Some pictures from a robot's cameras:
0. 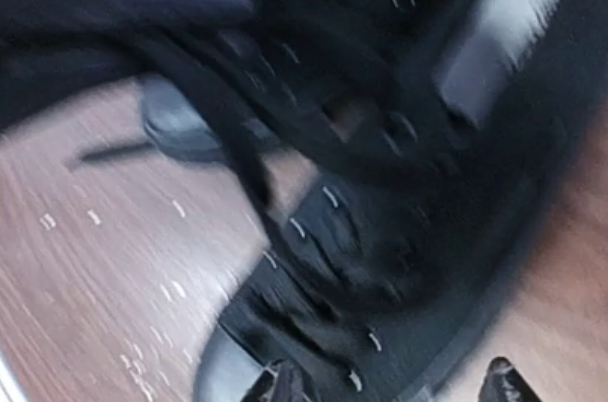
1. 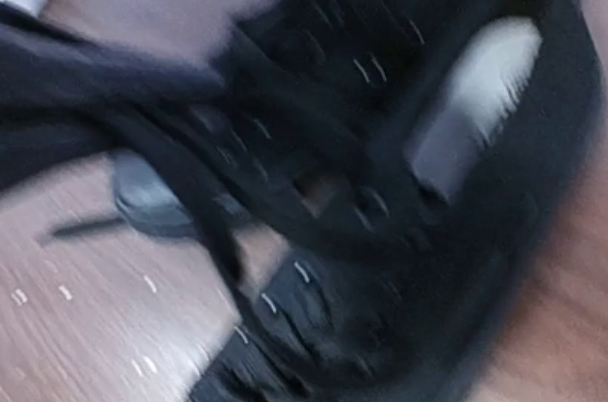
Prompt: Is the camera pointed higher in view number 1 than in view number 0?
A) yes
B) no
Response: A)

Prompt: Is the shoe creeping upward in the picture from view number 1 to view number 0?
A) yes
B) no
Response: A)

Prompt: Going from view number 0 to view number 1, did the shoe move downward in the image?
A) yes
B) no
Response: A)

